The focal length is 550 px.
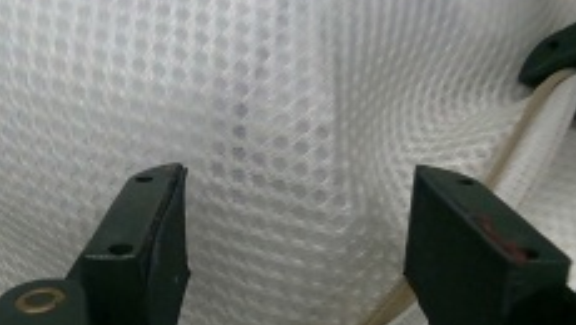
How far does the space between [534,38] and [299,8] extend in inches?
3.61

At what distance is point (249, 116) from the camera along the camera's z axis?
100 mm

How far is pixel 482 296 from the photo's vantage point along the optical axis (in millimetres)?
74

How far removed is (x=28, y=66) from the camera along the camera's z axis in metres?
0.098

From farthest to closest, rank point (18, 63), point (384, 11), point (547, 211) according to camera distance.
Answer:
point (547, 211)
point (384, 11)
point (18, 63)

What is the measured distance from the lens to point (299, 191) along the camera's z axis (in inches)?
3.94

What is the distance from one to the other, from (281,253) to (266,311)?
12mm

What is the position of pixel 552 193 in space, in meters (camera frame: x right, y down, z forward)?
(0.078, 0.009, 0.168)

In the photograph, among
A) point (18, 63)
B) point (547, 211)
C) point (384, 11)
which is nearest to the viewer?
point (18, 63)

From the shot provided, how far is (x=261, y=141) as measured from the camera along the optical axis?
100 mm

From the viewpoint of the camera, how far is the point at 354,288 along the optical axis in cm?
10.7

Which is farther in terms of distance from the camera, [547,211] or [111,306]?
[547,211]

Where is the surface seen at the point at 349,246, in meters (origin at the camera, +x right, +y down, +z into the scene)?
(0.011, 0.016, 0.104)

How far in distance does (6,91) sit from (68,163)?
0.060ft

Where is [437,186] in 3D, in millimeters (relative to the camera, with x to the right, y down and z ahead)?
(24, 4, 90)

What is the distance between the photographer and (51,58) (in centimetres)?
9.8

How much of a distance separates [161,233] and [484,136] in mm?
99

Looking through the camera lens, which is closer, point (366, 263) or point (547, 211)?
point (366, 263)

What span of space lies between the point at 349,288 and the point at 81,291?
5.7cm

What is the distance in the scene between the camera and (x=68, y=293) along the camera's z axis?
66mm

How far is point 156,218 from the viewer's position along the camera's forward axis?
0.078 m

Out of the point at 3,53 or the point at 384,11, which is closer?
the point at 3,53

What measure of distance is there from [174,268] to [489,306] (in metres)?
0.046
